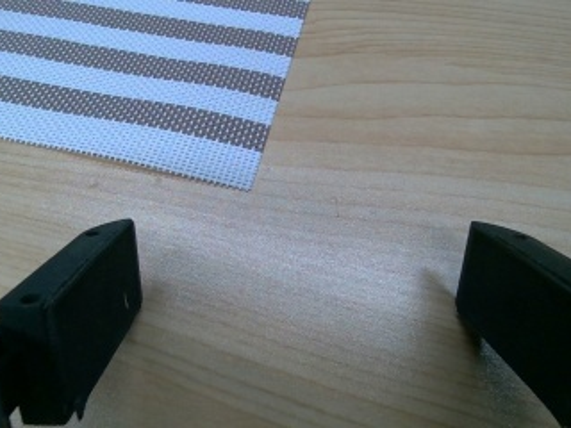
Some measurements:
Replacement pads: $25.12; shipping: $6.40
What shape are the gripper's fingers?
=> Blocky, with straight edges
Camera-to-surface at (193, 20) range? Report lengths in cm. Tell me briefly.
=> 15.2cm, roughly.
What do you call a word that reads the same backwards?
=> A palindrome
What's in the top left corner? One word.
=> Placemat
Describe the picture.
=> Two black gripper fingers are held over a light wood-grain surface, with a striped woven mat at the upper left.
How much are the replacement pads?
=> The replacement pads cost $25.12.
